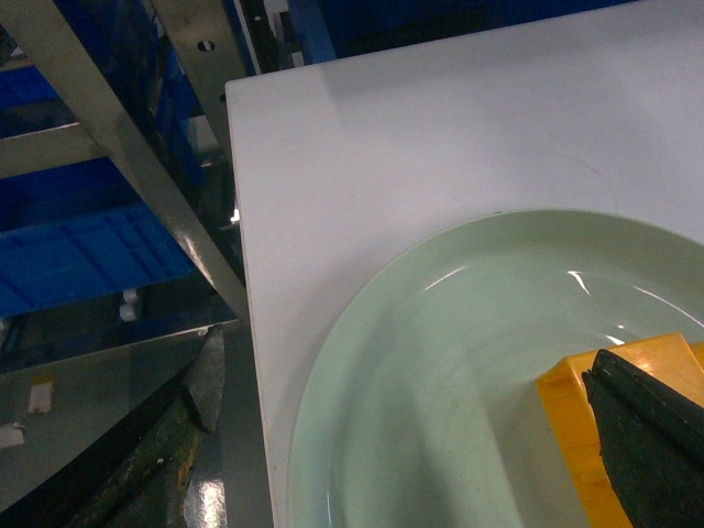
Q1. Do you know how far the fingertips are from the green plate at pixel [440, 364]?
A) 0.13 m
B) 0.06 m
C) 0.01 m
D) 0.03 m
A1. B)

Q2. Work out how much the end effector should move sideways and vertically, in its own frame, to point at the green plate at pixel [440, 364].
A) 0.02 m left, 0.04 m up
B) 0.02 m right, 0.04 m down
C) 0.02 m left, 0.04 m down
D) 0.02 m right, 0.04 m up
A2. B)

